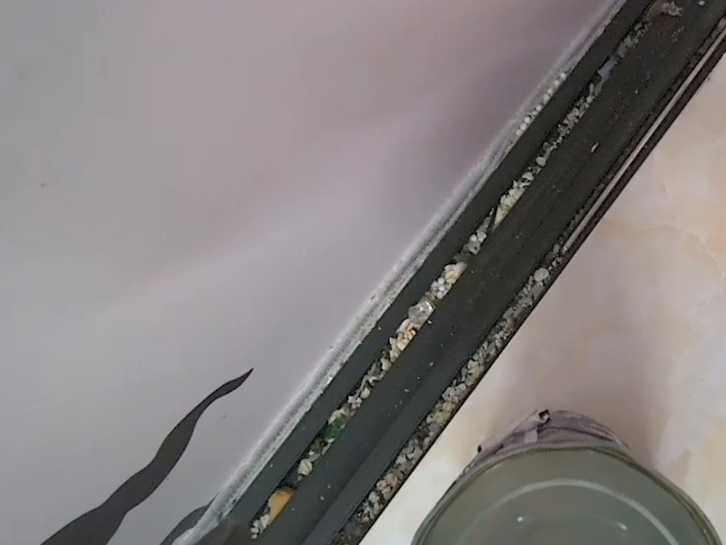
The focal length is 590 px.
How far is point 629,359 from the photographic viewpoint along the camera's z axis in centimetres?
21.7

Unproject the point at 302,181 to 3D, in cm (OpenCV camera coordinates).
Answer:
(-1.6, -2.7, 19.3)

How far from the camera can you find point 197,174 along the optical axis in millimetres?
158

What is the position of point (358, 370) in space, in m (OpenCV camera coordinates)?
(0.001, 0.044, 0.302)

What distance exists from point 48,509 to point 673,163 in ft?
0.800

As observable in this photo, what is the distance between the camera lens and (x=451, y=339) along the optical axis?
28.0 cm

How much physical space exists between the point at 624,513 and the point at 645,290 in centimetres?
12.3

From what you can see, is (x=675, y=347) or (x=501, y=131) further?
(x=501, y=131)

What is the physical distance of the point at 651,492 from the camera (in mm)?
117

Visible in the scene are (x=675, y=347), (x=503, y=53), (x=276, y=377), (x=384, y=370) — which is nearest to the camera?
(x=675, y=347)

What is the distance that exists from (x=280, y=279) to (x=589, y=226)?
4.83 inches

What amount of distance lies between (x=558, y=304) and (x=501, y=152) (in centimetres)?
9.6

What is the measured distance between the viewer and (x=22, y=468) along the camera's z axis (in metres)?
0.190

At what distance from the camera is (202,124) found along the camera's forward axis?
0.147 meters

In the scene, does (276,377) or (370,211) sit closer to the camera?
(370,211)

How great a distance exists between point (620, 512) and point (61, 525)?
182 millimetres

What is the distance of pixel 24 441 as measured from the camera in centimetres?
18.3

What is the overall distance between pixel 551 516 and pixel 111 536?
19.1 cm

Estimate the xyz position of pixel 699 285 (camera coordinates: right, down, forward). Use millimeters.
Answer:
(135, 6, 212)

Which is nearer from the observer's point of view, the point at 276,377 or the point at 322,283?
the point at 322,283

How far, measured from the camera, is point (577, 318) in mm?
227

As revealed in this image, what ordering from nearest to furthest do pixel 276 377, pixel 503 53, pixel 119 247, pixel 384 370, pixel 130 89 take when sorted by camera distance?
pixel 130 89 < pixel 119 247 < pixel 503 53 < pixel 276 377 < pixel 384 370

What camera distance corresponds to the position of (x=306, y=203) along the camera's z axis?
20.4cm
